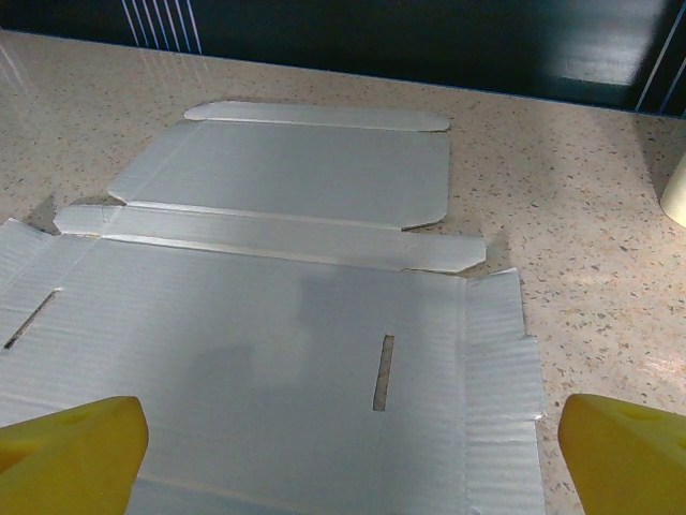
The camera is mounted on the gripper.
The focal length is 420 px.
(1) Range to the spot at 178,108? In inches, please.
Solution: 16.0 inches
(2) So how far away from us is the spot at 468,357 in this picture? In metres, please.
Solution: 0.200 metres
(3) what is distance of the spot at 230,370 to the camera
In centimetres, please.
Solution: 20.2 centimetres
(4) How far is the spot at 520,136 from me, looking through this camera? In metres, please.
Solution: 0.338 metres
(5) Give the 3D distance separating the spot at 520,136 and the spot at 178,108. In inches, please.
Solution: 12.4 inches
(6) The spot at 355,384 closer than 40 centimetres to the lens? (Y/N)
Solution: Y
